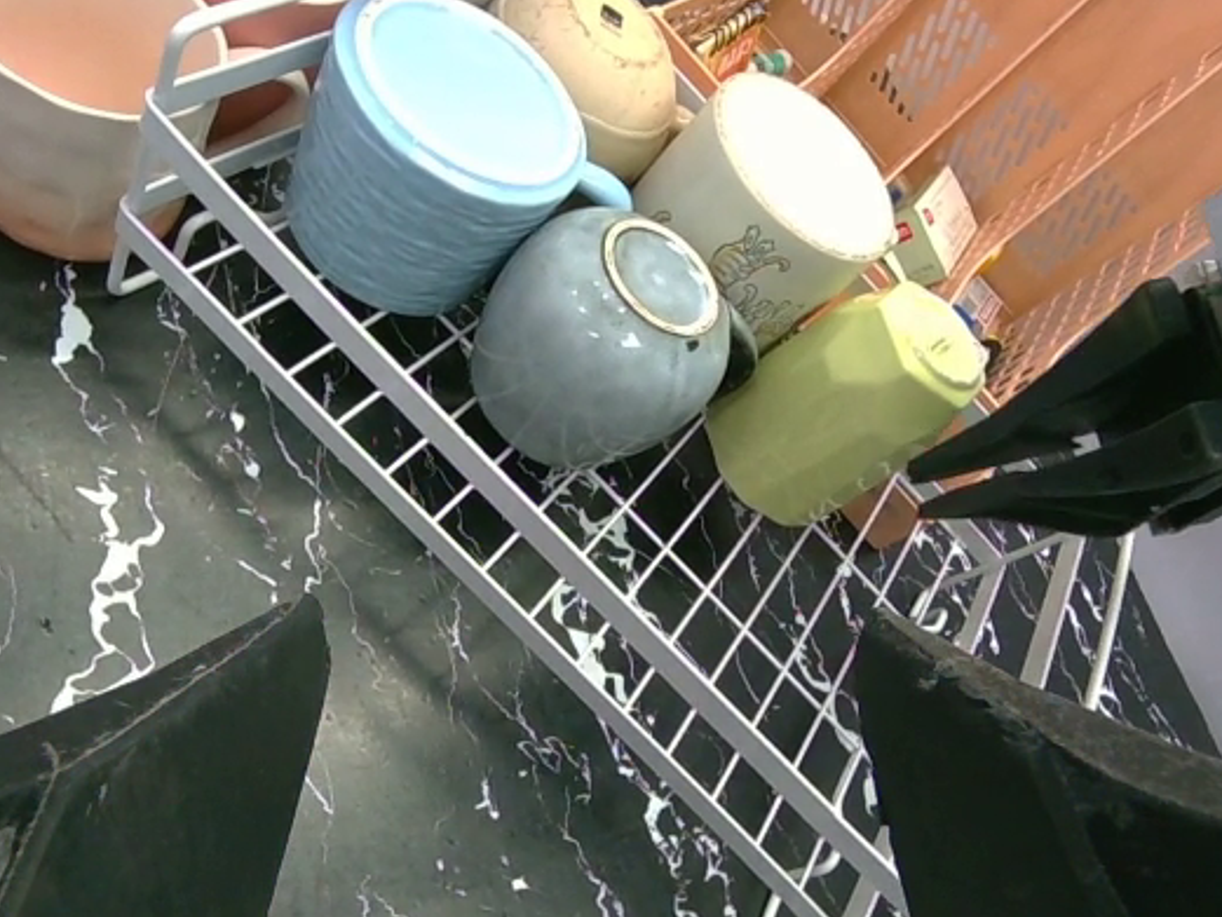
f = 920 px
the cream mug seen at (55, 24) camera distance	337 mm
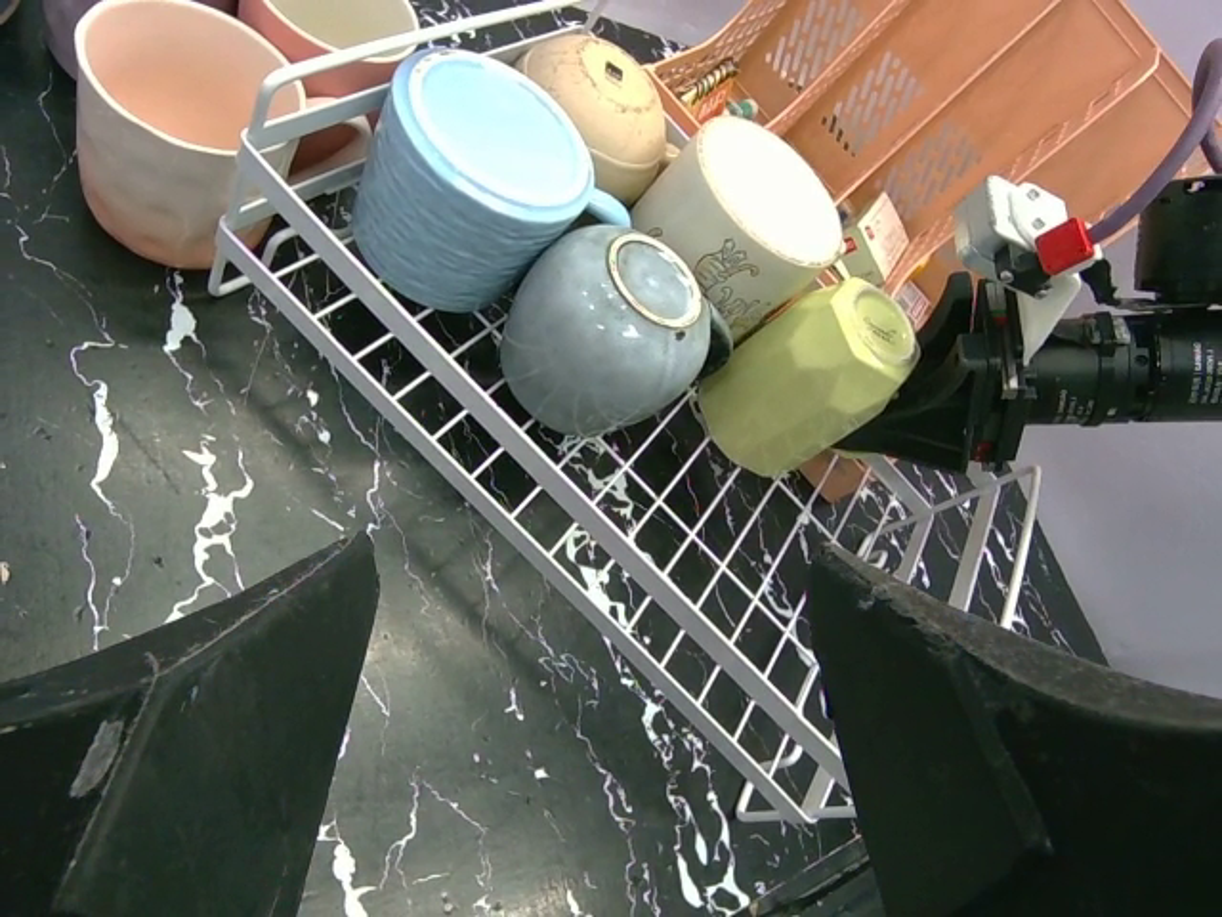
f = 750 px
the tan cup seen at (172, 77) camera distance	343 mm
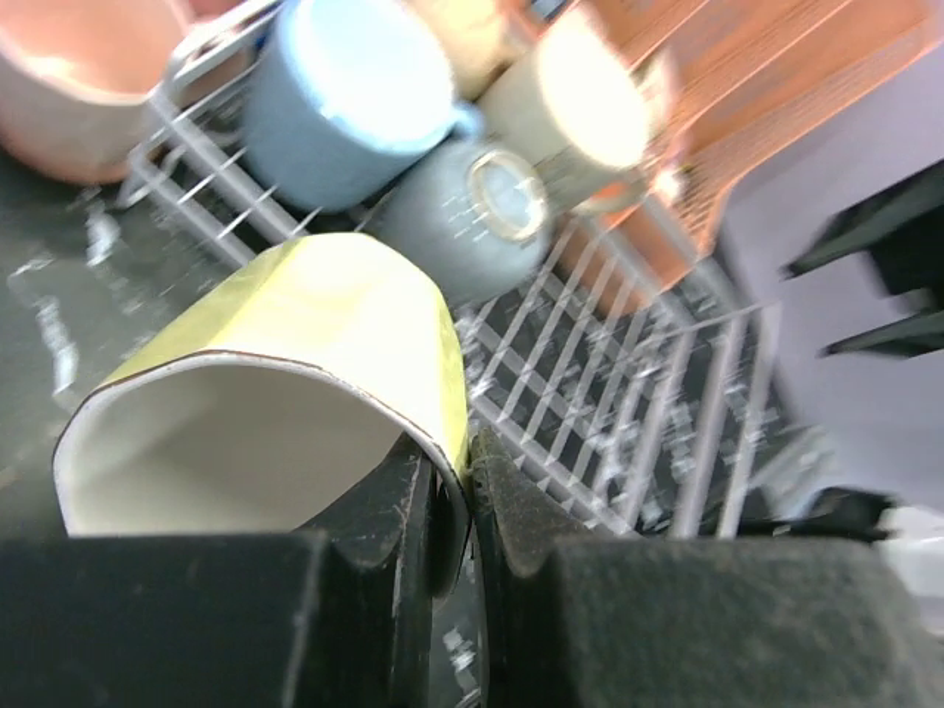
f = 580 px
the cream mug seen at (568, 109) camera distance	349 mm
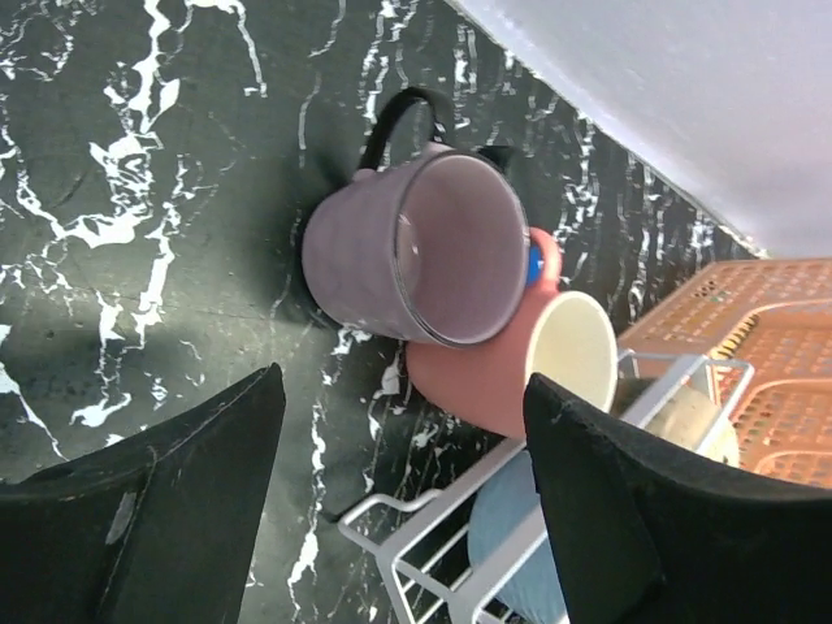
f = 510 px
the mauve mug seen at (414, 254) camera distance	312 mm
